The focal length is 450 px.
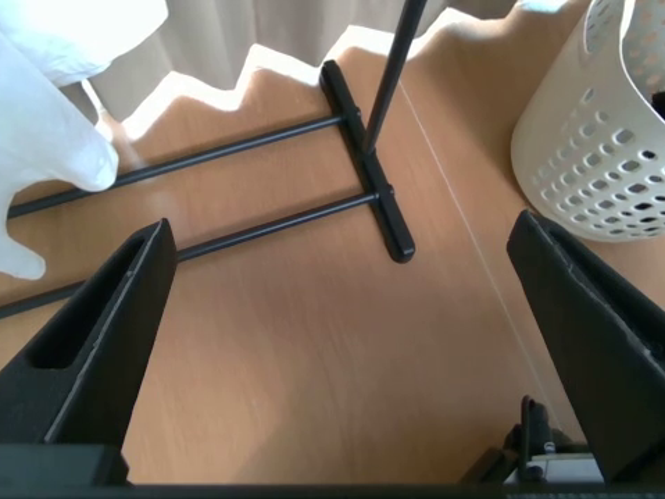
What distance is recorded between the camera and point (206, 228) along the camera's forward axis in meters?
0.769

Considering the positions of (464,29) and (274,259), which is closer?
(274,259)

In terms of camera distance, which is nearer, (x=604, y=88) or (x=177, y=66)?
(x=604, y=88)

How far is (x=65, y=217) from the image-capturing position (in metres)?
0.751

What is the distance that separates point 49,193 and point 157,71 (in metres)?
0.281

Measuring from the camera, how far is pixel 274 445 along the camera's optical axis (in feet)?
2.233

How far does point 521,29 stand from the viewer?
96.2cm

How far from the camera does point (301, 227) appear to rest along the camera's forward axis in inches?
30.98

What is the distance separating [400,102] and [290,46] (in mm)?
230

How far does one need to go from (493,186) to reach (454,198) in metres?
0.078

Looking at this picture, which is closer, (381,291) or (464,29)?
(381,291)

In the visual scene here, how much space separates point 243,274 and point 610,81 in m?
0.566

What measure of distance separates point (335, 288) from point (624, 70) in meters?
0.479

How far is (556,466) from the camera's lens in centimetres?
46.4

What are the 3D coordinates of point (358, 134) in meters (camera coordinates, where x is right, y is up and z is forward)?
(0.046, 0.204, 0.809)

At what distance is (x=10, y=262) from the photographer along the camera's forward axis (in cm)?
39.9

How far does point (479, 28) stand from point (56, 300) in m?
0.948

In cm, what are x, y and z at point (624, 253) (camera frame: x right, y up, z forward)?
(51.5, -0.7, 82.6)

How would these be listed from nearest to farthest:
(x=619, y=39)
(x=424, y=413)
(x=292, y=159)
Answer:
1. (x=619, y=39)
2. (x=424, y=413)
3. (x=292, y=159)

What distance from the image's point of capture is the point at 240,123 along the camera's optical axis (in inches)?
33.01

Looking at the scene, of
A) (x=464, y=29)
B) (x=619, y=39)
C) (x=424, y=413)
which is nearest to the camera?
(x=619, y=39)

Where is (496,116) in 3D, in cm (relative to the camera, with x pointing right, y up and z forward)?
(31.4, 25.7, 88.9)

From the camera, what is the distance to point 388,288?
76.8 cm
